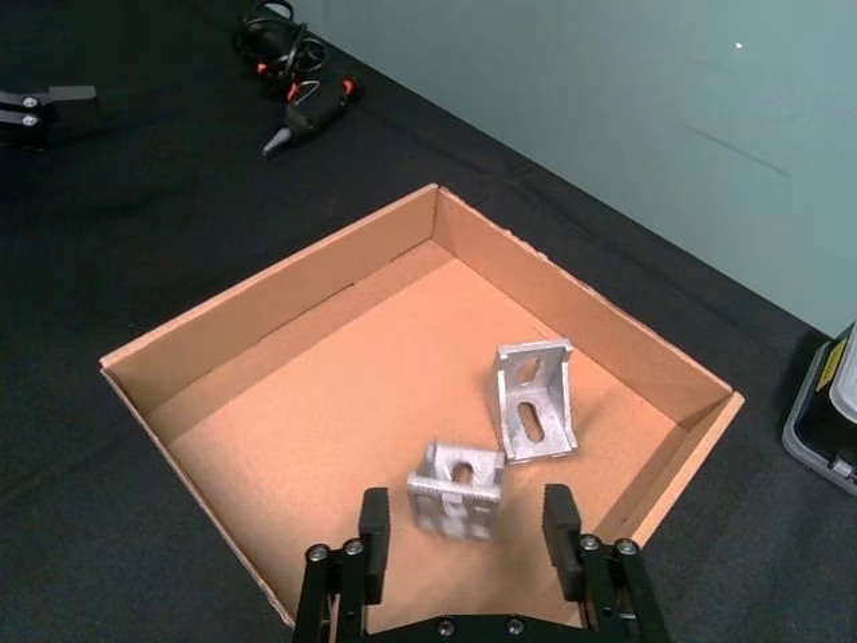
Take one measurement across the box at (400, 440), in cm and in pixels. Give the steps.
Actual size ≈ 20.6 cm
Edges: (241, 558), (597, 295)
Apparent size = √((597 − 241)² + (558 − 295)²) = 443 px
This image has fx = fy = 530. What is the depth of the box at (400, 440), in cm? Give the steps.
Depth = focal length × actual size / apparent size = 530 × 20.6 / 443 = 24.6 cm
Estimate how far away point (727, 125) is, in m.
0.543
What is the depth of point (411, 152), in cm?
40.3
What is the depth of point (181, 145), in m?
0.380
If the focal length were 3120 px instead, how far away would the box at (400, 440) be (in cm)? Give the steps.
Depth = focal length × actual size / apparent size = 3120 × 20.6 / 443 = 145.1 cm
